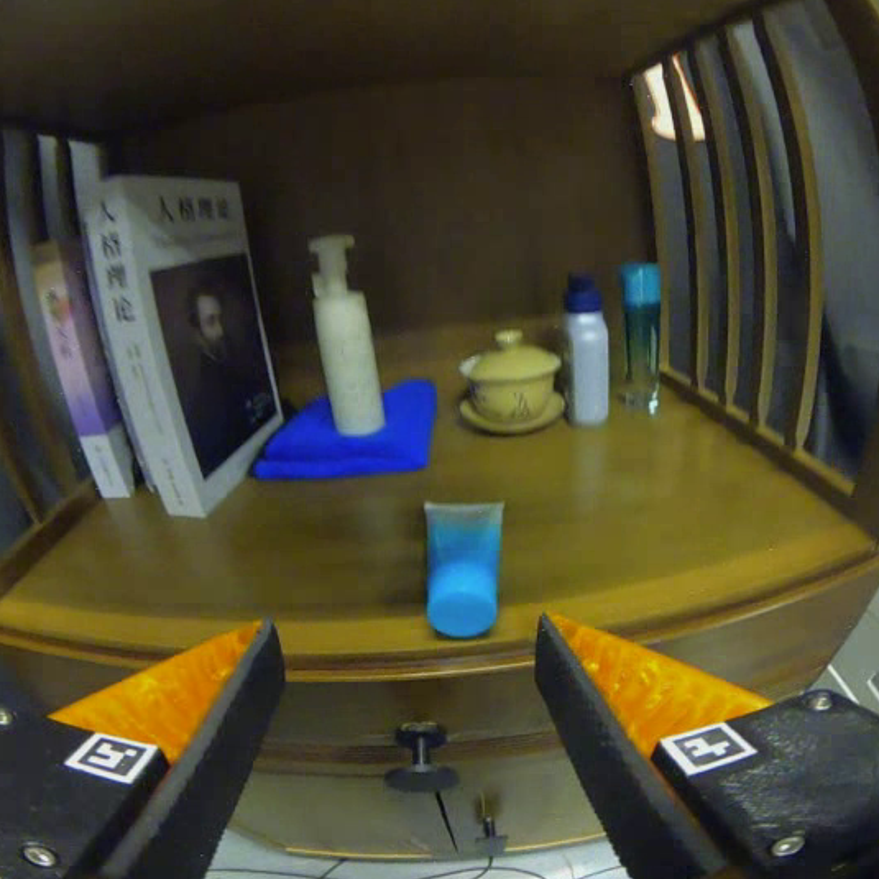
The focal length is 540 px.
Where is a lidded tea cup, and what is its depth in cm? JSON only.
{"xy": [510, 383], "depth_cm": 39.2}
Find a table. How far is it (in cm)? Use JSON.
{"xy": [648, 528], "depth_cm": 27.1}
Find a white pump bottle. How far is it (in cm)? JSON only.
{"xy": [347, 340], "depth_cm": 40.8}
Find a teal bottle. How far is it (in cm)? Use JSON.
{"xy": [639, 334], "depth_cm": 40.9}
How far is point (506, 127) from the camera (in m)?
0.43
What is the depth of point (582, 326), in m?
0.39
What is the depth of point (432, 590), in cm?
21.6
